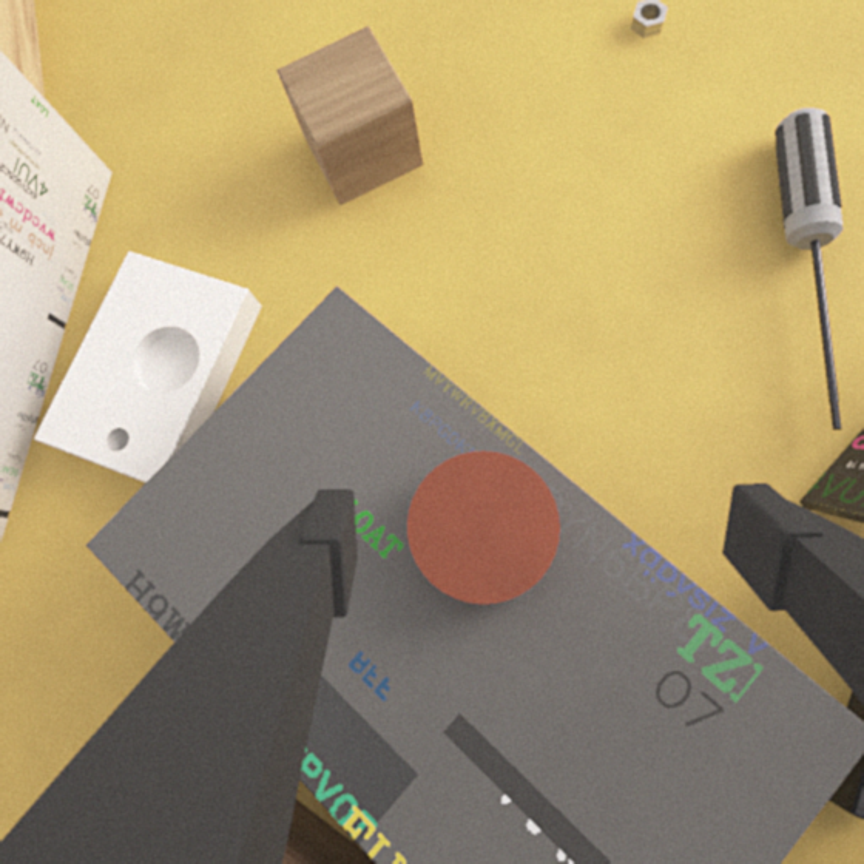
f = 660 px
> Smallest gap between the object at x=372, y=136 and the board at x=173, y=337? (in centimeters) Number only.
5.4
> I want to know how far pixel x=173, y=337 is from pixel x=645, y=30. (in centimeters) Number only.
23.6
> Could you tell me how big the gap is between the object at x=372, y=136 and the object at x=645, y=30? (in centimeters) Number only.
10.8
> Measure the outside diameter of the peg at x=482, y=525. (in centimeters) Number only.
4.3
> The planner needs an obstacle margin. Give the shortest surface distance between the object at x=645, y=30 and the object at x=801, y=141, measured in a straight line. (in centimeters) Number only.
6.8
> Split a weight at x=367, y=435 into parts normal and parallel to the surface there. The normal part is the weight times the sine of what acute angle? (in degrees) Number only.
90
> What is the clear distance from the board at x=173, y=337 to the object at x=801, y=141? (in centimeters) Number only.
20.6
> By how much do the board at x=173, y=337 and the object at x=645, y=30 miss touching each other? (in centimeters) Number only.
20.0
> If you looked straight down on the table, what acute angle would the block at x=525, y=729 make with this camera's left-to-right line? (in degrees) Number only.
42
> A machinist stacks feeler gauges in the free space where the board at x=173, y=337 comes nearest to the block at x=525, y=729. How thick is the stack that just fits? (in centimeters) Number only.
1.0
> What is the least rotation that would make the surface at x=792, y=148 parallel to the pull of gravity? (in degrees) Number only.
37
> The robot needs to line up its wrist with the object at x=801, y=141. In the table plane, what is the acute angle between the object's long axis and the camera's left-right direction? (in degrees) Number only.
88
